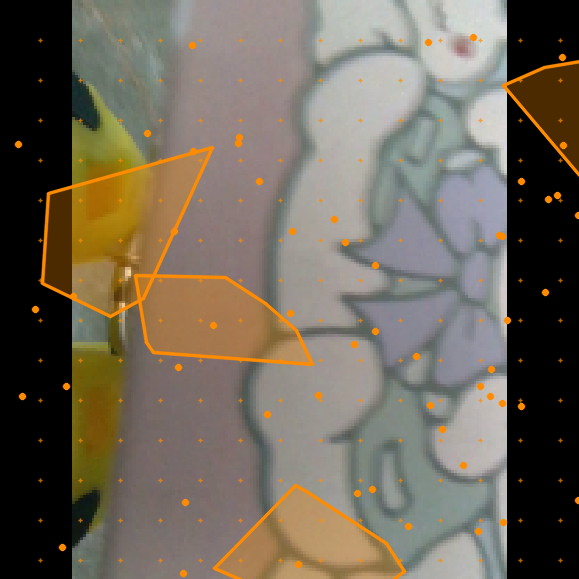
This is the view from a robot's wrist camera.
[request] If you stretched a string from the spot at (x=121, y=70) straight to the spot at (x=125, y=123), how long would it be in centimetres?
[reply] 1.8
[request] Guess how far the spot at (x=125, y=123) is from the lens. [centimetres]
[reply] 14.1
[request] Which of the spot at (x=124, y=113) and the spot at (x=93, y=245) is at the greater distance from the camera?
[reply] spot at (x=124, y=113)
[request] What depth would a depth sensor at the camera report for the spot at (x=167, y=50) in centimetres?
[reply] 14.4
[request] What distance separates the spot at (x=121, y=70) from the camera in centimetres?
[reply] 14.3
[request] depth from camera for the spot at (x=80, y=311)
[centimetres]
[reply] 13.3
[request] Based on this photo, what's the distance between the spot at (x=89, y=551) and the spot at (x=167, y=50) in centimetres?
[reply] 15.5
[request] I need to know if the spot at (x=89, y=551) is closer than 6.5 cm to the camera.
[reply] no
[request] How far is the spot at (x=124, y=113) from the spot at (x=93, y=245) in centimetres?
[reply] 9.4
